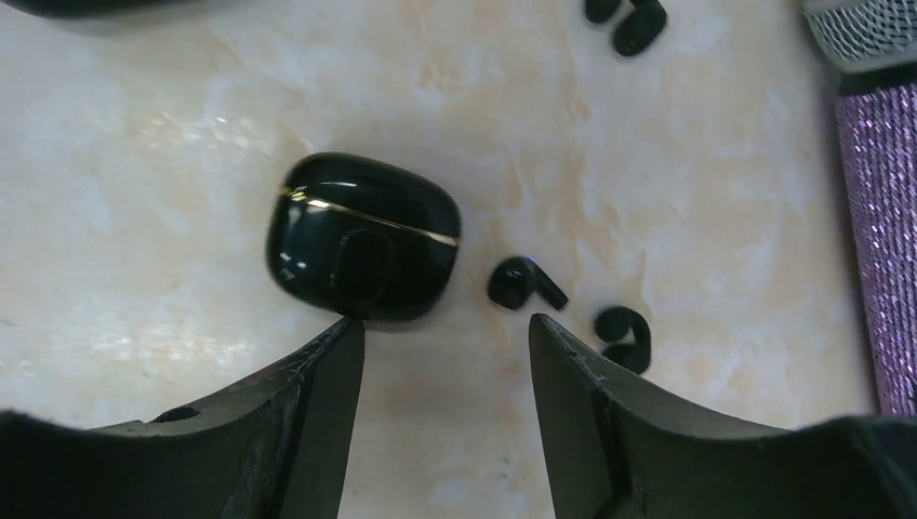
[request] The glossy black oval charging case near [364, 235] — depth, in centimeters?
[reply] I'd estimate 12.7 centimeters.
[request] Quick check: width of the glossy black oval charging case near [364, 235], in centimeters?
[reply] Close to 5.0 centimeters.
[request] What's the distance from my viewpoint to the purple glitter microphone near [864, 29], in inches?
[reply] That's 5.7 inches.
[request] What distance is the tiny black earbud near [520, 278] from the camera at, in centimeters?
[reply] That's 15.3 centimeters.
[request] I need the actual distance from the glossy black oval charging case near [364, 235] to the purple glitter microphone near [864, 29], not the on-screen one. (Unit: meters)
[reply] roughly 0.166 meters
